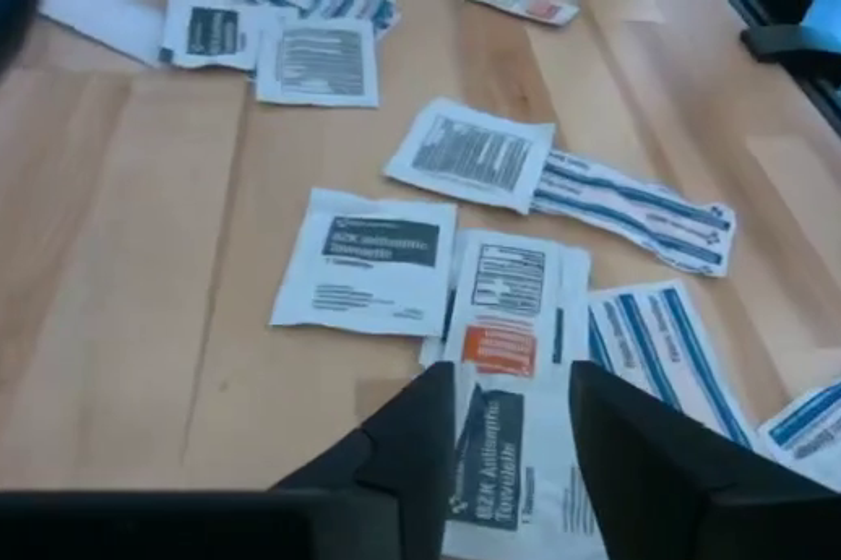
how far left right up down to get on the blue-striped bandage packet at <682, 229>
70 mm to the right and 12 mm up

remaining fingertip advance to the blue-striped bandage packet at <682, 229>?
about 98 mm

